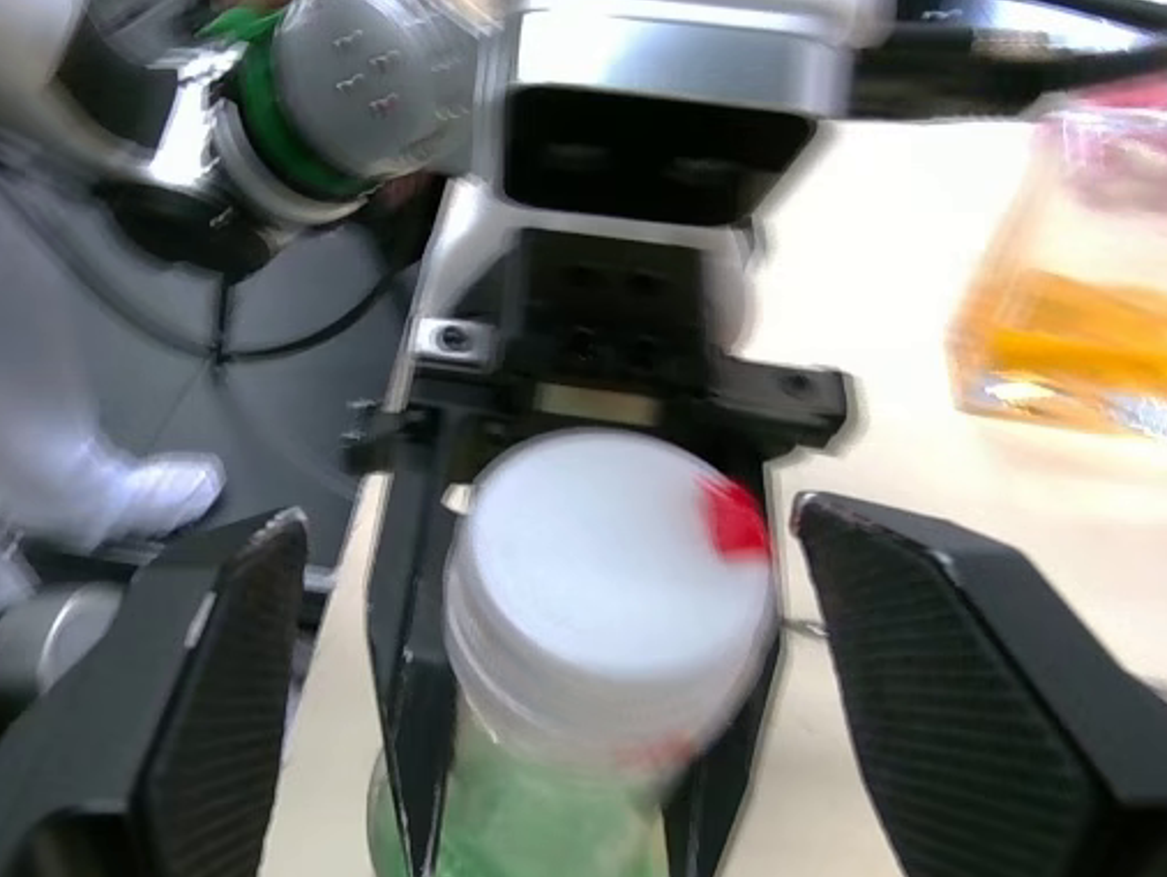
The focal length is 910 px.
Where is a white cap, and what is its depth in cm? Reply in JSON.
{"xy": [610, 596], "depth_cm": 9.3}
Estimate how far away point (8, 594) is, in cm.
46.5
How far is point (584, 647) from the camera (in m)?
0.089
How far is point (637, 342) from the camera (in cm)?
14.9
